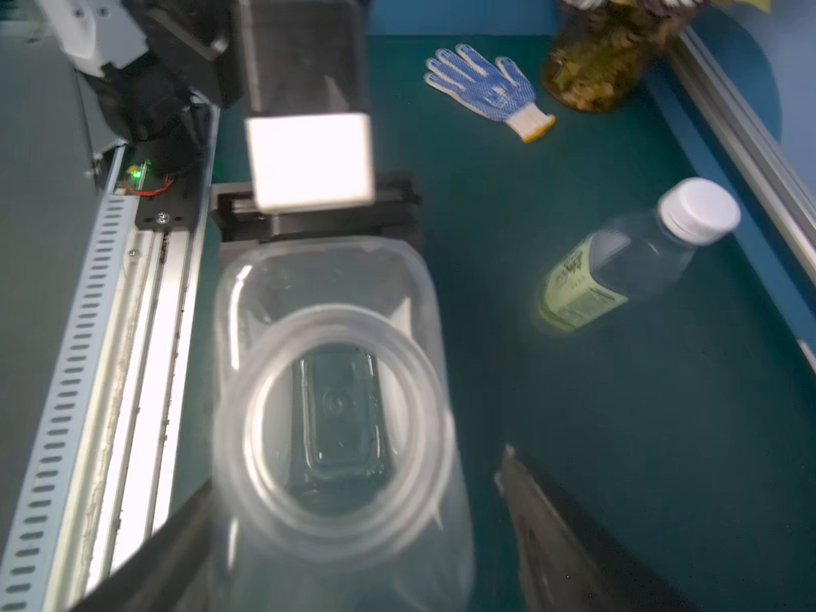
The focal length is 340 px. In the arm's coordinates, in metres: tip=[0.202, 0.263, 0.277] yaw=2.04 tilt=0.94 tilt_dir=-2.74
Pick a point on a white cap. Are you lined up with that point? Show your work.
White cap: pixel (697, 209)
Where the gripper would land, going straight down: (350, 477)
Offset right in the picture ≈ 0.224 m
Offset up in the picture ≈ 0.155 m
Picture right, in the arm's axes = (cos(yaw), sin(yaw)) = (cos(2.04), sin(2.04)) = (-0.452, 0.892)
Picture up, in the arm's axes = (-sin(yaw), cos(yaw)) = (-0.892, -0.452)
Move = offset right × picture right + offset up × picture up = 0.224 × (-0.452, 0.892) + 0.155 × (-0.892, -0.452) = (-0.240, 0.130) m
Target = tip + move = (0.202, 0.263) + (-0.240, 0.130) = (-0.038, 0.393) m
Distance to move = √((-0.240)² + 0.130²) = 0.273 m
Lined up (within 0.02 m)? 0.273 ≥ 0.02, so no
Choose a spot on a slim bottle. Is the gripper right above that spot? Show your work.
Slim bottle: pixel (632, 258)
Where the gripper would land, going straight down: (350, 477)
Offset right in the picture ≈ 0.215 m
Offset up in the picture ≈ 0.149 m
Picture right, in the arm's axes = (cos(yaw), sin(yaw)) = (cos(2.04), sin(2.04)) = (-0.452, 0.892)
Picture up, in the arm's axes = (-sin(yaw), cos(yaw)) = (-0.892, -0.452)
Move = offset right × picture right + offset up × picture up = 0.215 × (-0.452, 0.892) + 0.149 × (-0.892, -0.452) = (-0.230, 0.124) m
Target = tip + move = (0.202, 0.263) + (-0.230, 0.124) = (-0.028, 0.387) m
Distance to move = √((-0.230)² + 0.124²) = 0.261 m
Lined up (within 0.02 m)? 0.261 ≥ 0.02, so no
